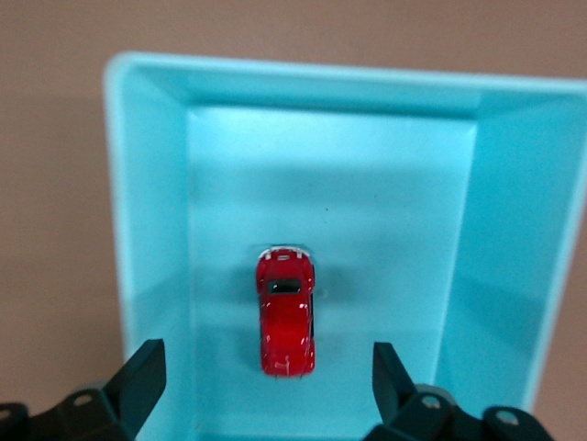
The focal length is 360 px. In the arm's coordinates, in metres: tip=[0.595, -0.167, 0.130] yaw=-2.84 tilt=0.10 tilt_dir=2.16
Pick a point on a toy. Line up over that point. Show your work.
Toy: at (285, 311)
Going straight down, the gripper lands at: (275, 278)
Offset right in the picture ~ 0.006 m
Offset up in the picture ~ -0.024 m
Picture right, in the arm's axes = (cos(yaw), sin(yaw)) = (cos(-2.84), sin(-2.84)) = (-0.955, -0.297)
Picture up, in the arm's axes = (-sin(yaw), cos(yaw)) = (0.297, -0.955)
Move = offset right * picture right + offset up * picture up = 0.006 * (-0.955, -0.297) + (-0.024) * (0.297, -0.955) = (-0.013, 0.021) m
New position = tip + move = (0.595, -0.167) + (-0.013, 0.021) = (0.582, -0.146) m
Length of the move = sqrt((-0.013)**2 + 0.021**2) = 0.025 m
Lined up before moving (within 0.02 m)? 0.025 >= 0.02, so no
